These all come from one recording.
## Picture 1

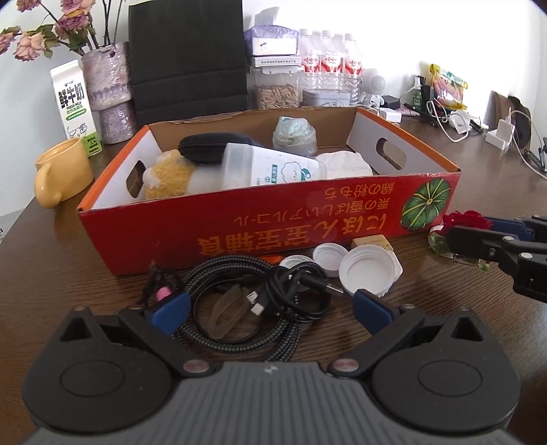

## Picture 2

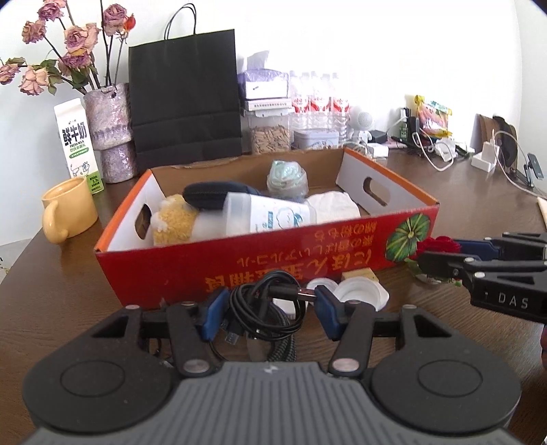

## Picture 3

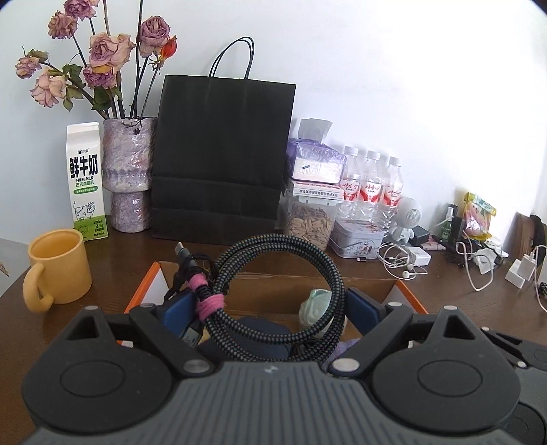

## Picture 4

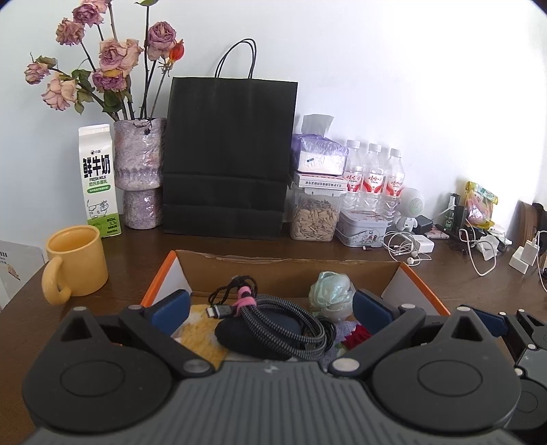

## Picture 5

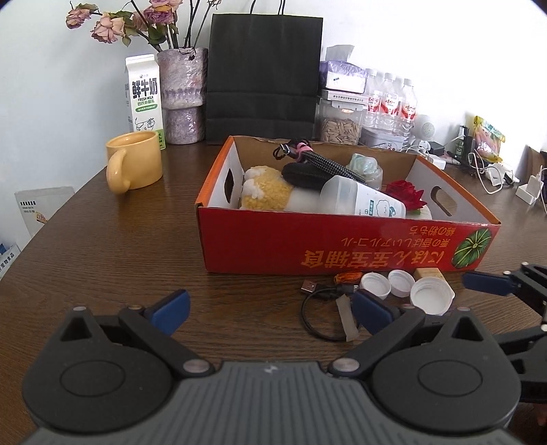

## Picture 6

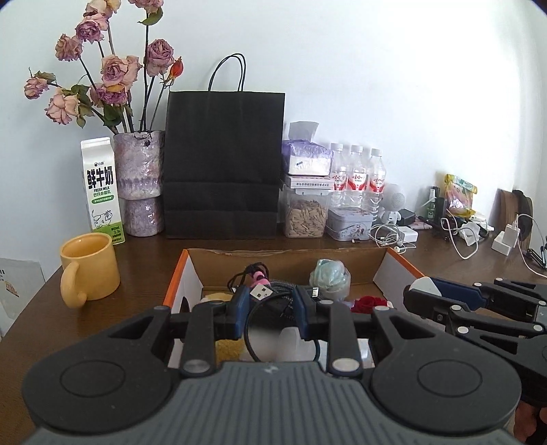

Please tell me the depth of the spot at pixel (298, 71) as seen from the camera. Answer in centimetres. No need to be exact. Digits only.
57
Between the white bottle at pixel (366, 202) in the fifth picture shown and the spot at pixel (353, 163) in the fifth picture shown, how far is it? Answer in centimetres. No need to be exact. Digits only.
18
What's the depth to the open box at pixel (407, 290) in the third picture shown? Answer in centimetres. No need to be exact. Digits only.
30
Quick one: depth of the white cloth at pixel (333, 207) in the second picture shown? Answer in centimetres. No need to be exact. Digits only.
31
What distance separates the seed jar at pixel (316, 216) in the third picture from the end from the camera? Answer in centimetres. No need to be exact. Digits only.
54
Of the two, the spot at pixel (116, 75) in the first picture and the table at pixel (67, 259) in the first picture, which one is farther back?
spot at pixel (116, 75) in the first picture
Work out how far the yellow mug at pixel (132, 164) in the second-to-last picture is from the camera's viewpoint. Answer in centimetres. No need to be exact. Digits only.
35
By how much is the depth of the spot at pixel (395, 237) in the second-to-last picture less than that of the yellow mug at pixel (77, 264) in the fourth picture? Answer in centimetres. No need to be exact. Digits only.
7
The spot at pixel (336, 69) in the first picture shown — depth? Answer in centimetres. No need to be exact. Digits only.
56
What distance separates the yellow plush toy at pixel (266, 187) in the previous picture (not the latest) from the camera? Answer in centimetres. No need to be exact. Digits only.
26
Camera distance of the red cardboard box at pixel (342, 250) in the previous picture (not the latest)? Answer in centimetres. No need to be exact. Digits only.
22
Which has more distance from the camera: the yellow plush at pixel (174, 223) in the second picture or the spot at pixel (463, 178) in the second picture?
spot at pixel (463, 178) in the second picture
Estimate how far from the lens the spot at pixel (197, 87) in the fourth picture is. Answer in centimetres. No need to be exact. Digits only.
43
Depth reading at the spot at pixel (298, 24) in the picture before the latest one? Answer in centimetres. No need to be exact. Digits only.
43
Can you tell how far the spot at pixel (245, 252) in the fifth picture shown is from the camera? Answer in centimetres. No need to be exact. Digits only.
22
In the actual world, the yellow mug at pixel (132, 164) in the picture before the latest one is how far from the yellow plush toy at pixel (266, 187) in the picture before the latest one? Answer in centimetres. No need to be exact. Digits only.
23
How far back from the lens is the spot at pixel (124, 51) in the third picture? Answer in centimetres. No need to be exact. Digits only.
29
